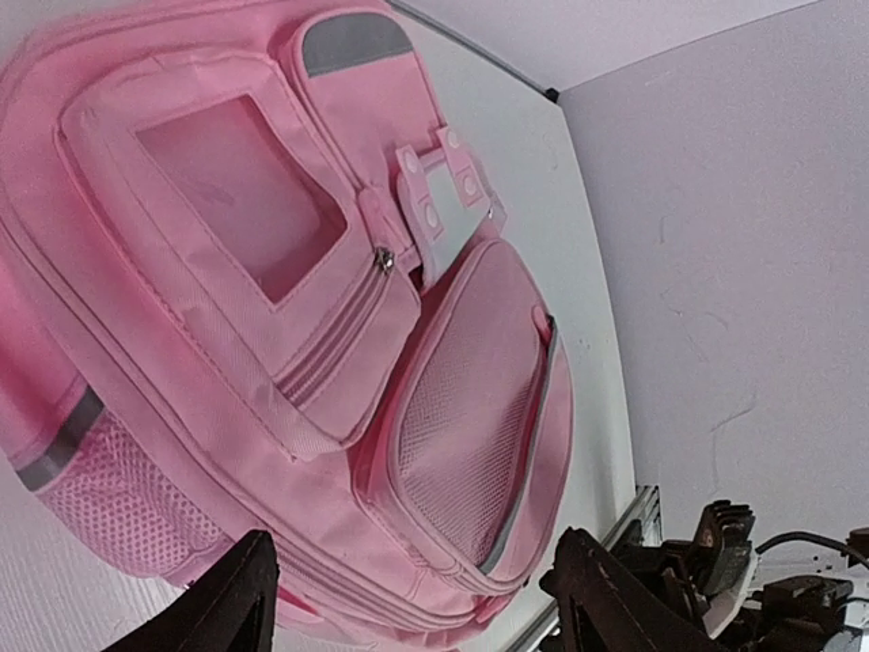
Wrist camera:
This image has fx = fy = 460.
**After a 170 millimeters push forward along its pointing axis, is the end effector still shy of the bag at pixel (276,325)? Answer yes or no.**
No

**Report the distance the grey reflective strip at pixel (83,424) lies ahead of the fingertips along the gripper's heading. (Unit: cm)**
Approximately 3.4 centimeters

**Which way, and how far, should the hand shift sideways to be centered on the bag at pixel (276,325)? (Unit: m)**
Left: 0.053 meters

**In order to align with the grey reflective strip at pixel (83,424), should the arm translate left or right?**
Left

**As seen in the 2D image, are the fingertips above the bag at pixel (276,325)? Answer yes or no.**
No

